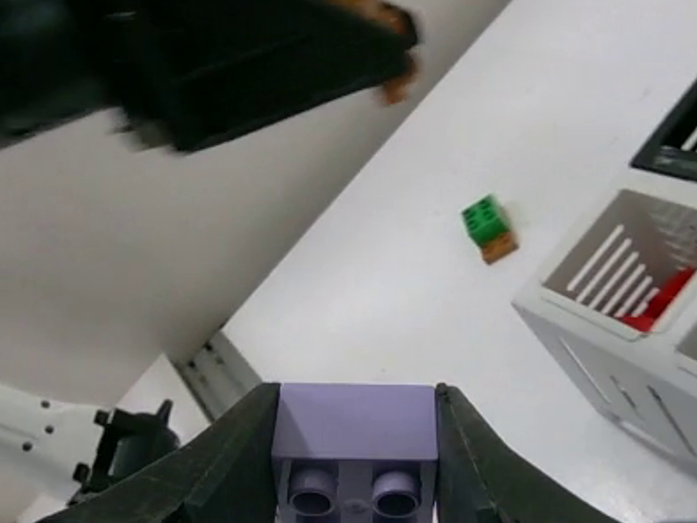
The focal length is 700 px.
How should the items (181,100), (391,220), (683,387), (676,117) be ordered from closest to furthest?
(181,100) → (683,387) → (676,117) → (391,220)

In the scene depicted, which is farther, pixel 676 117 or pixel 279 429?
pixel 676 117

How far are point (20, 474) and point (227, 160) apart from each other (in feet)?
1.425

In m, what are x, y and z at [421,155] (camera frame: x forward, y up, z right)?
(0.791, 0.119, 0.082)

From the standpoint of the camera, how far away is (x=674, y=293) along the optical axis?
395 mm

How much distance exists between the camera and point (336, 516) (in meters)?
0.134

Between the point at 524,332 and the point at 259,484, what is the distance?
45.0cm

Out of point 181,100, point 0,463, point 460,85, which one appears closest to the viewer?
point 181,100

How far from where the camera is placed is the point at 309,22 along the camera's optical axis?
23.3 cm

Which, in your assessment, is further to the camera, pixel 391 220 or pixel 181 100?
pixel 391 220

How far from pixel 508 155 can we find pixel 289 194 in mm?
299

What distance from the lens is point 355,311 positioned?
2.270ft

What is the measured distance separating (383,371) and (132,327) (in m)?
0.362

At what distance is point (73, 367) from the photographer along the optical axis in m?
0.816

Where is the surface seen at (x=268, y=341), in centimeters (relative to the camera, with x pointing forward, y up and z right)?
(75.6, -8.7, -8.6)

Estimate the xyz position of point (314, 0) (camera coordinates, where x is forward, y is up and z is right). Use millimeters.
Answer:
(231, 84, -11)

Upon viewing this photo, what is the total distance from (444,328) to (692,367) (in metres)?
0.312

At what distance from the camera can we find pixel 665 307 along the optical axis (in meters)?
0.389

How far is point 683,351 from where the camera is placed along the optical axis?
1.018 feet

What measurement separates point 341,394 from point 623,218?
1.022 ft

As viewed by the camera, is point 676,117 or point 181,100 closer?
point 181,100

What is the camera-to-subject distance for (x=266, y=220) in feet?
2.875

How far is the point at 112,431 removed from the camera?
0.539 metres
